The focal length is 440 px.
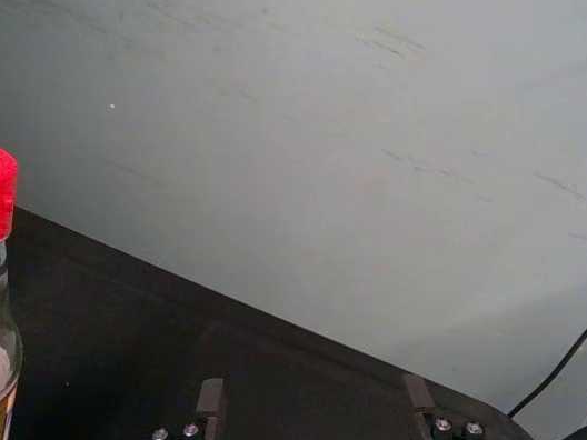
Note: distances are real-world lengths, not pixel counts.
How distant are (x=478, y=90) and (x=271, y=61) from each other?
286 millimetres

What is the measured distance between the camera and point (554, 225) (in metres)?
0.650

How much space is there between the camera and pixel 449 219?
0.667 metres

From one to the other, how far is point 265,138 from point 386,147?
179mm

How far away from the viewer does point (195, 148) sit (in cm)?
68.0

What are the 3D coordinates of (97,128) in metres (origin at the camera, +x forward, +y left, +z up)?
(0.688, 0.311, 0.146)

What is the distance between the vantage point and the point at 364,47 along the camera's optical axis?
59.9 cm

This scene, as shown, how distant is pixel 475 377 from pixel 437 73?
51.9 centimetres

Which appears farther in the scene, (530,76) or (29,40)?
(29,40)

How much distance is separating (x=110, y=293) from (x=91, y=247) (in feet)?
0.211

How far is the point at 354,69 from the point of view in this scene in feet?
2.004

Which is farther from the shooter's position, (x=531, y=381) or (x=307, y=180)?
(x=531, y=381)

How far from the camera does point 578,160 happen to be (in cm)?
61.3

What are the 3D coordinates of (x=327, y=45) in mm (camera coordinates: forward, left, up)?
(604, -46, 240)

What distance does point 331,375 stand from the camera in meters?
0.392

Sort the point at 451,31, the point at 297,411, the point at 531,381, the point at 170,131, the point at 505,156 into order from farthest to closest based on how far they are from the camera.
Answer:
the point at 531,381, the point at 170,131, the point at 505,156, the point at 451,31, the point at 297,411

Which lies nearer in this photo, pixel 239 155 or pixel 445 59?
pixel 445 59

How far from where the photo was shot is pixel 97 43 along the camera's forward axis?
0.641 m

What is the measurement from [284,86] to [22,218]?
0.385 meters

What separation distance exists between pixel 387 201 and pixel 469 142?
0.141m

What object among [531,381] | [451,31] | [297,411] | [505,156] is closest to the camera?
[297,411]

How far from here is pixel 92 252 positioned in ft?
1.288

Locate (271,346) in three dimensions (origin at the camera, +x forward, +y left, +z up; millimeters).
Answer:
(380, 19, -110)
